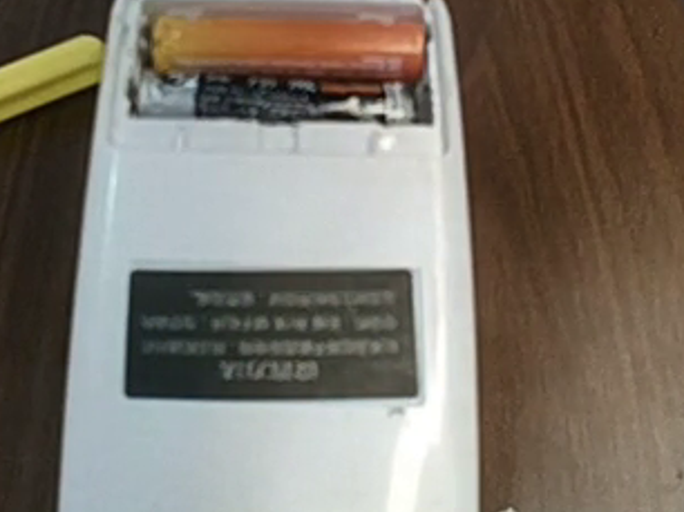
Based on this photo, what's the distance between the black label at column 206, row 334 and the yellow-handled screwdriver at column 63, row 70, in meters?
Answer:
Just about 0.196 m.
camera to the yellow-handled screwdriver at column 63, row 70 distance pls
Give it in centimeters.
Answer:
The yellow-handled screwdriver at column 63, row 70 sits about 26.9 cm away.
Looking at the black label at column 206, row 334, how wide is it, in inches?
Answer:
Something like 0.6 in.
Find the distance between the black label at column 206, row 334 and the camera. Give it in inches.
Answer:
It's 3.6 in away.
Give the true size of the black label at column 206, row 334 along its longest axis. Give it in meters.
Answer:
0.036 m, roughly.
